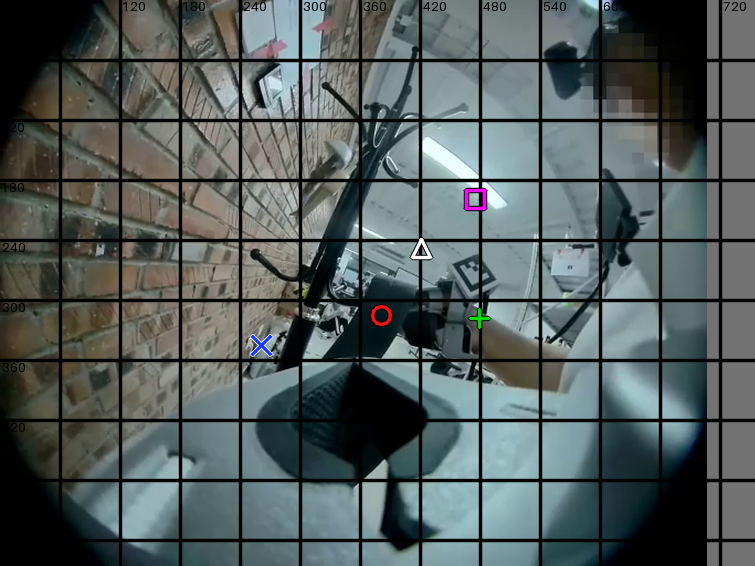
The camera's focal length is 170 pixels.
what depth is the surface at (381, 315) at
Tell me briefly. Approximately 223 millimeters.
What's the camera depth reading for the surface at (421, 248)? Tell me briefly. Estimated at 4049 millimeters.
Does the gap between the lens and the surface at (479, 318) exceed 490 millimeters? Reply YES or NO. NO.
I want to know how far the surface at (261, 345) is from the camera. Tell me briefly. Around 1200 millimeters.
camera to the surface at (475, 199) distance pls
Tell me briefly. Estimated at 2000 millimeters.
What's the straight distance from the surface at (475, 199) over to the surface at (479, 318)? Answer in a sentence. The distance is about 2719 millimeters.
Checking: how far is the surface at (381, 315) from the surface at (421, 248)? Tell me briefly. About 4277 millimeters, straight-line.
